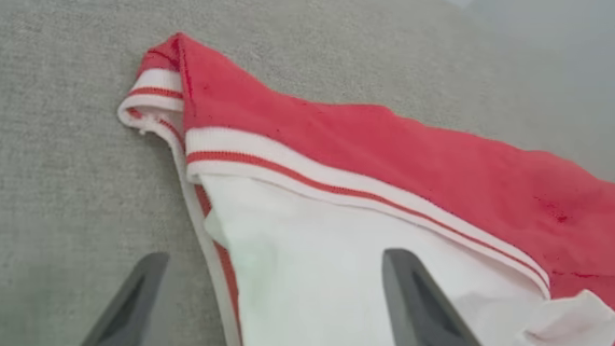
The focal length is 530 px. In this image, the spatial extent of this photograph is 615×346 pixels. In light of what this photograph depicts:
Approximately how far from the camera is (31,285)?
0.14 metres

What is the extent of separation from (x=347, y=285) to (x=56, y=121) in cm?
10.6

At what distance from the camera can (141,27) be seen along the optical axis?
0.678 ft

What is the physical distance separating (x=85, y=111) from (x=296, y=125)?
7.6cm

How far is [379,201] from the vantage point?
0.659 feet

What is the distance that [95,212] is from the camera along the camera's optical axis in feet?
0.51

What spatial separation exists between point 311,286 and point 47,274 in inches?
2.96

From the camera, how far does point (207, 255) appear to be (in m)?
0.17

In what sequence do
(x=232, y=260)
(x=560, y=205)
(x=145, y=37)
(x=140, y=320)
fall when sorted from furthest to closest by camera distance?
(x=560, y=205), (x=145, y=37), (x=232, y=260), (x=140, y=320)

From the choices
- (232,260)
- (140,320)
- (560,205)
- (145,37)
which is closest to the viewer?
(140,320)

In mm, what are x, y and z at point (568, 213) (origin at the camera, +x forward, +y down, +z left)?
(314, 24, -154)

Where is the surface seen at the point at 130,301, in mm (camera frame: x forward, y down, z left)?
(85, 21, 29)

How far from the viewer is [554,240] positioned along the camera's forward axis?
11.14 inches

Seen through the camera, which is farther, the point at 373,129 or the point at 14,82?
the point at 373,129

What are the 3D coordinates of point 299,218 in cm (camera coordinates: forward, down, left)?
(17.4, 1.5, 0.3)

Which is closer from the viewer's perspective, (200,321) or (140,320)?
(140,320)

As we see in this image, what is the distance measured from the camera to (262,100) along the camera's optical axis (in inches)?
7.88

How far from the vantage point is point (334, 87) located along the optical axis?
0.26m

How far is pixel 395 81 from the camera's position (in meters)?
0.30

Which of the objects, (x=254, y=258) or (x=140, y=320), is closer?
(x=140, y=320)

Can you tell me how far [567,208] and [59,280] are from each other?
11.17 inches

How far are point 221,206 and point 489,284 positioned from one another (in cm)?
12.1

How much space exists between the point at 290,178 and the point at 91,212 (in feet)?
0.21
